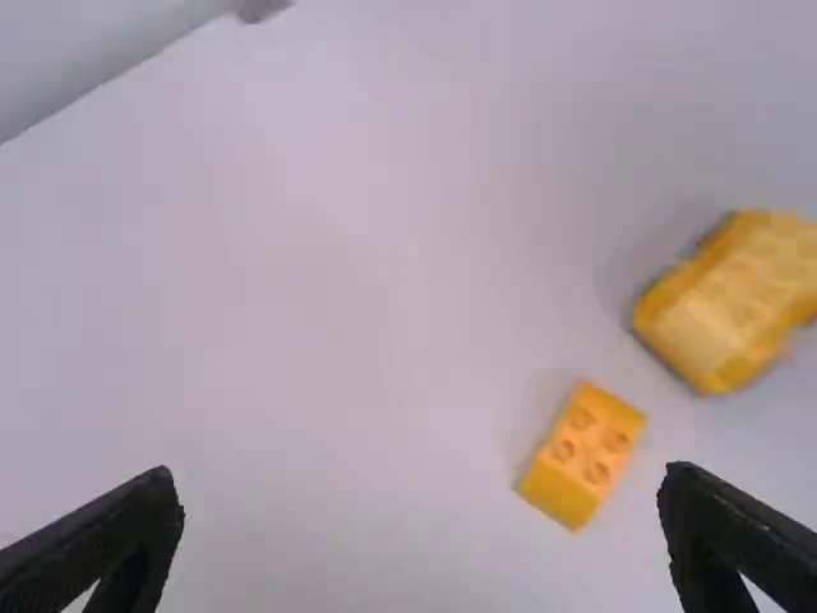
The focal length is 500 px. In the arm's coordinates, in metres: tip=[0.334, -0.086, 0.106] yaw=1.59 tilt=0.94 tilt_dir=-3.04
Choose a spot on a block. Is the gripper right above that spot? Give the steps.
Block: at (575, 471)
Where the gripper would land: (461, 535)
Gap right in the picture ≈ 0.048 m
Gap up in the picture ≈ 0.022 m
Picture right, in the arm's axes = (cos(yaw), sin(yaw)) = (cos(1.59), sin(1.59)) = (-0.019, 1.000)
Picture up, in the arm's axes = (-sin(yaw), cos(yaw)) = (-1.000, -0.019)
Move = gap right × picture right + gap up × picture up = 0.048 × (-0.019, 1.000) + 0.022 × (-1.000, -0.019) = (-0.023, 0.048) m
Goal = tip + move = (0.334, -0.086) + (-0.023, 0.048) = (0.311, -0.038) m
Distance to move = √((-0.023)² + 0.048²) = 0.053 m
Lined up (within 0.02 m)? 0.053 ≥ 0.02, so no
